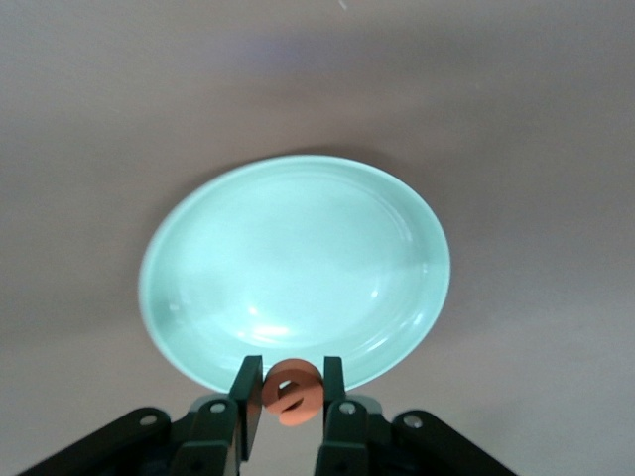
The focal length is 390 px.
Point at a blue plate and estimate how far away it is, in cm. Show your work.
Pixel: (310, 258)
Edge pixels: (139, 276), (450, 269)
Size in the image = √((450 - 139)² + (276 - 269)²) = 311 px
True size ≈ 19.1 cm
Depth = focal length · true size / size in the image = 390 · 19.1 / 311 = 24.0 cm
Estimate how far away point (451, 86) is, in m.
0.22
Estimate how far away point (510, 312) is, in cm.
32.1
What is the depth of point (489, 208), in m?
0.26
